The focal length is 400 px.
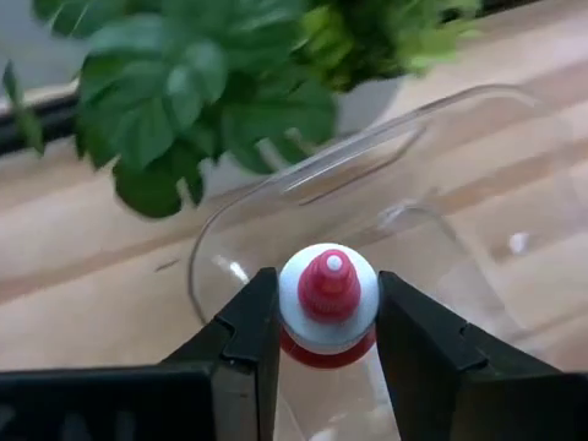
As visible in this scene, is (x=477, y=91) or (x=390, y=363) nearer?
(x=390, y=363)

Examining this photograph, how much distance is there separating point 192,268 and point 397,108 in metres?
0.186

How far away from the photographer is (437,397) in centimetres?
6.6

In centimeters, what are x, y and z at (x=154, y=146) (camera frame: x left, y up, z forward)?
(4.8, 2.5, 13.7)

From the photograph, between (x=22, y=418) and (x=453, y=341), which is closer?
(x=22, y=418)

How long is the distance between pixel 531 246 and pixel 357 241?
11.9 cm

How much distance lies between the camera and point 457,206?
26.9 centimetres

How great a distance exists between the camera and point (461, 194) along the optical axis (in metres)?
0.273

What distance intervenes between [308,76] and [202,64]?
0.149 ft

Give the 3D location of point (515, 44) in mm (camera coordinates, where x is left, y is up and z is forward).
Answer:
(-180, 143, 317)

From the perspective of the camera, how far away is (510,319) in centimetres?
24.6

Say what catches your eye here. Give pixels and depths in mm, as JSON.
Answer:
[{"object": "small food coloring bottle", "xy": [327, 276], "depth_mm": 89}]

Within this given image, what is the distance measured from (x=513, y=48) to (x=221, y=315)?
0.344 m

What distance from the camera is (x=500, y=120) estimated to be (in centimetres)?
29.3

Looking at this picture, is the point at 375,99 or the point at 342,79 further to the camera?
the point at 375,99

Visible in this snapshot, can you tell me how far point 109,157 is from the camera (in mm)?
143

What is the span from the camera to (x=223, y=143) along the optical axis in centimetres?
15.6

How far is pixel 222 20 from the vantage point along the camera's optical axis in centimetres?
14.2
